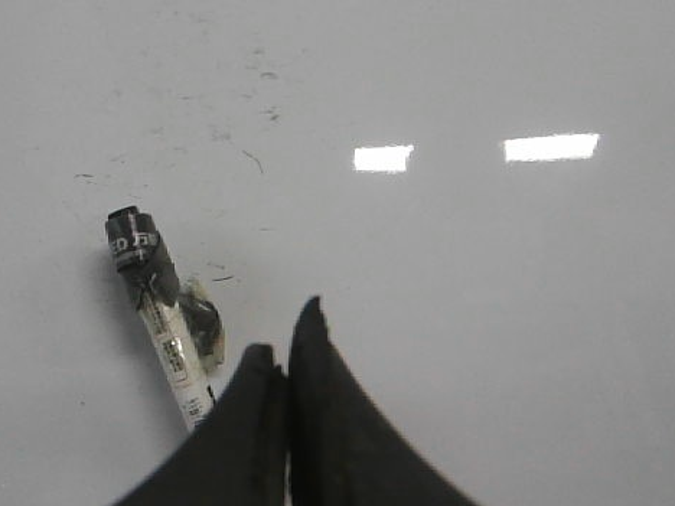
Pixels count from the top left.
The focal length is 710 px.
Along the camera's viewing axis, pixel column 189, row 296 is 29 cm out.
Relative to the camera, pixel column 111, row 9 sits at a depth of 30 cm.
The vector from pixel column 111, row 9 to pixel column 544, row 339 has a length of 24 cm.
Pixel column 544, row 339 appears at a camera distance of 31 cm.
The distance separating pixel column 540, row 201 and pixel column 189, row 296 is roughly 16 cm.
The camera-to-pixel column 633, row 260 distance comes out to 31 cm.
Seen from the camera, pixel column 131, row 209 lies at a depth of 28 cm.
